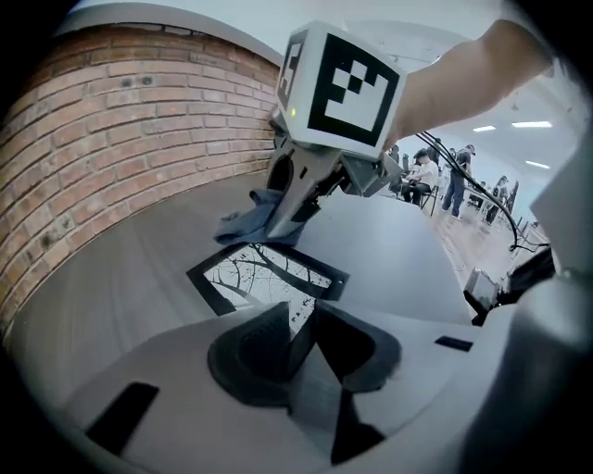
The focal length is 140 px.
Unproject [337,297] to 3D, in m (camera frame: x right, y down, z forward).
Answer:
(0.039, 0.063, 0.130)

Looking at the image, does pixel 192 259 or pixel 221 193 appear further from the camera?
pixel 221 193

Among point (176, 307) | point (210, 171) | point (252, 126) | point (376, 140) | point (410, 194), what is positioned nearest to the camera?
point (376, 140)

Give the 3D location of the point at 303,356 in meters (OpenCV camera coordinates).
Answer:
(0.004, 0.100, 0.093)

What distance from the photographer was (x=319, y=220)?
0.878ft

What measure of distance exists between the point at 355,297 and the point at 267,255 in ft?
0.366

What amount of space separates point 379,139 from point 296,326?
0.155 metres

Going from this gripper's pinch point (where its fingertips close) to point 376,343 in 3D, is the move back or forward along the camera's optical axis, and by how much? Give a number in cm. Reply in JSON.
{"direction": "back", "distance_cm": 6.1}

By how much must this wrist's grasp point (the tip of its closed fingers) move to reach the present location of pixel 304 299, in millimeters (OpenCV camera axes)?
(-3, 9, 15)

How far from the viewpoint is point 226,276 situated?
0.143m

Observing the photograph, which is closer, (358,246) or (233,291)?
(233,291)

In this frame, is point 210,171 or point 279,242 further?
point 210,171

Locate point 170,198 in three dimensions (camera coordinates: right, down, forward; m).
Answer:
(-0.463, -0.128, 0.391)

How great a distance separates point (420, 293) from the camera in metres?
0.130

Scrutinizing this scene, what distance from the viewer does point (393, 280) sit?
0.487ft

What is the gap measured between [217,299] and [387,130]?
19.8cm

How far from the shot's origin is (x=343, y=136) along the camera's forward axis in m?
0.069

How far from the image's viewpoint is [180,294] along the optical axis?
0.122m

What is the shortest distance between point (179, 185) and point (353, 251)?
0.615 metres

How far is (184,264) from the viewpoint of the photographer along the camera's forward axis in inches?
6.30

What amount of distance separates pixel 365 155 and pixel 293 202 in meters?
0.069

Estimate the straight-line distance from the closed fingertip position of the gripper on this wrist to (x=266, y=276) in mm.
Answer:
56

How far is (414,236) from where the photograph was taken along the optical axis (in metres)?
0.231

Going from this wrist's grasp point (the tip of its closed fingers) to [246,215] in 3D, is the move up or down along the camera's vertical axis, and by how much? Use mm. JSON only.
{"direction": "up", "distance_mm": 74}

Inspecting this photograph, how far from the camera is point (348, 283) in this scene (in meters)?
0.148

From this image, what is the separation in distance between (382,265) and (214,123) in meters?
0.747

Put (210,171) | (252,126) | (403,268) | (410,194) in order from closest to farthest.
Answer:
(403,268) → (210,171) → (252,126) → (410,194)
